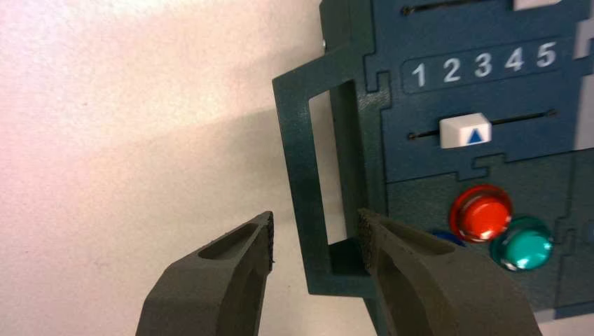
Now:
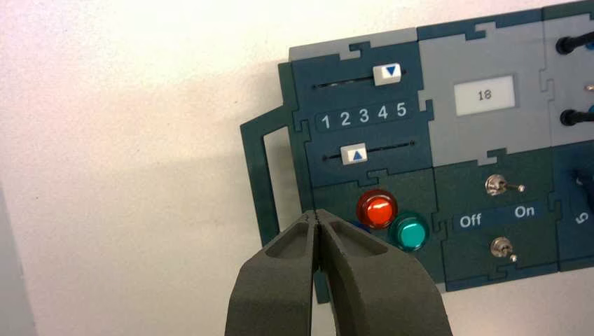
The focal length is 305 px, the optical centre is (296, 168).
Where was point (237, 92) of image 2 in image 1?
[85, 88]
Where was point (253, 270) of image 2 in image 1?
on the gripper
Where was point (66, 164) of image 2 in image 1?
out of view
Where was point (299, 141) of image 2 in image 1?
moved
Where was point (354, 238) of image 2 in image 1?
on the gripper
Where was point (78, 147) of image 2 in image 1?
out of view
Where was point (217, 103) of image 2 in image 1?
[58, 108]
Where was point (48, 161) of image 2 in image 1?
out of view
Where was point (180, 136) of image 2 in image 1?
[16, 158]
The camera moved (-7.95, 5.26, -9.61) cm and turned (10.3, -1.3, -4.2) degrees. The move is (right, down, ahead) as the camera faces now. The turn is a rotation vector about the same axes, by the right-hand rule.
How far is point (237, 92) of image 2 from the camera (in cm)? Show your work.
In image 1: (85, 88)
Lens distortion: small
With the camera's turn undone = (85, 88) rotated by (-10.3, 1.3, 4.2) degrees = (106, 131)
Disparity in x = 106 − 237 = -131 px
Pixels from centre = 106 − 296 = -190 px
Depth = (focal length × move right − pixels from centre × move ahead) / disparity = (305 × (-7.95) − (-190) × (-9.61)) / (-131) = (-2424.75 − 1825.9) / (-131) = -4250.65 / (-131) = 32.4 cm
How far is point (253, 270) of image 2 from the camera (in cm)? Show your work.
In image 1: it moves with the camera, so can't triangulate
Depth ≈ 7.9 cm
